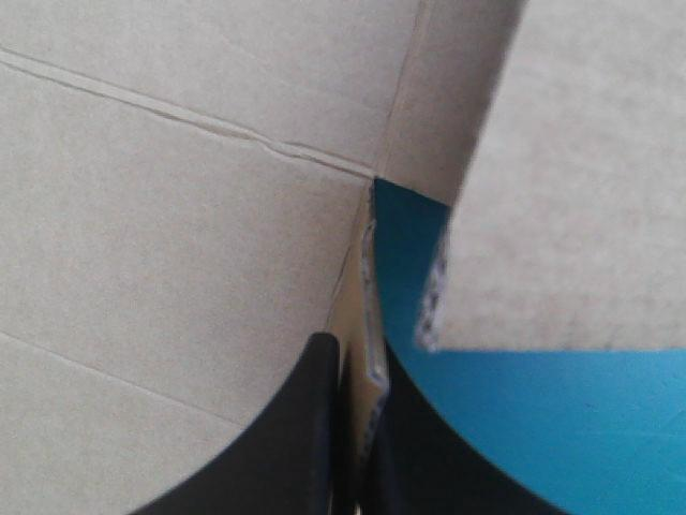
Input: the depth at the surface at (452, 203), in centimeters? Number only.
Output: 14.4
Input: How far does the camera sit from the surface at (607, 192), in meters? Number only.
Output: 0.130
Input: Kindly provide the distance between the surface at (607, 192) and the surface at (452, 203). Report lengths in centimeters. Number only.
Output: 3.7
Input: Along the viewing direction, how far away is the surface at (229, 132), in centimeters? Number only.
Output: 15.2
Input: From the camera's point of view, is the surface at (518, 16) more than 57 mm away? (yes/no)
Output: Yes.
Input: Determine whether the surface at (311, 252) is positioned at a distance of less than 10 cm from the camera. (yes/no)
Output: No.
